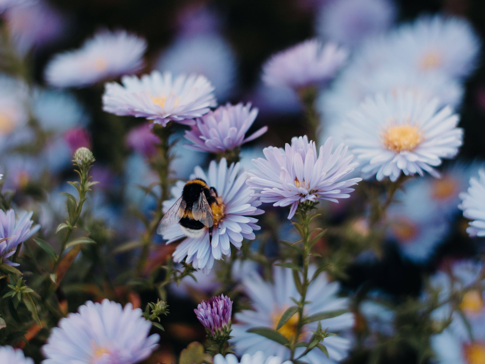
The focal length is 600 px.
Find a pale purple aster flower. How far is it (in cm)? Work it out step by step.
Location: (161, 97)
Endpoints: (103, 97), (215, 99)
Size in the image = √((215 - 103)² + (99 - 97)²) = 112 px
Actual size ≈ 3.4 cm
Distance = focal length × actual size / size in the image = 600 × 3.4 / 112 = 18.2 cm
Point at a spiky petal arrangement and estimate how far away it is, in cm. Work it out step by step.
Location: (302, 174)
Endpoints: (246, 181), (357, 165)
Size in the image = √((357 - 246)² + (181 - 165)²) = 112 px
Actual size ≈ 3.0 cm
Distance = focal length × actual size / size in the image = 600 × 3.0 / 112 = 16.1 cm
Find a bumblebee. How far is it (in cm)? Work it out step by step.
Location: (194, 210)
Endpoints: (158, 233), (217, 193)
Size in the image = √((217 - 158)² + (233 - 193)²) = 71 px
Actual size ≈ 2.1 cm
Distance = focal length × actual size / size in the image = 600 × 2.1 / 71 = 17.7 cm
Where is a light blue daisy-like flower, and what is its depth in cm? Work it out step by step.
Location: (277, 306)
Endpoints: (236, 313), (349, 329)
Size in the image = √((349 - 236)² + (329 - 313)²) = 114 px
Actual size ≈ 3.8 cm
Distance = focal length × actual size / size in the image = 600 × 3.8 / 114 = 20.0 cm
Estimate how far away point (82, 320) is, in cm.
15.3
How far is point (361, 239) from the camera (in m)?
0.222
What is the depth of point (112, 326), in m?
0.153
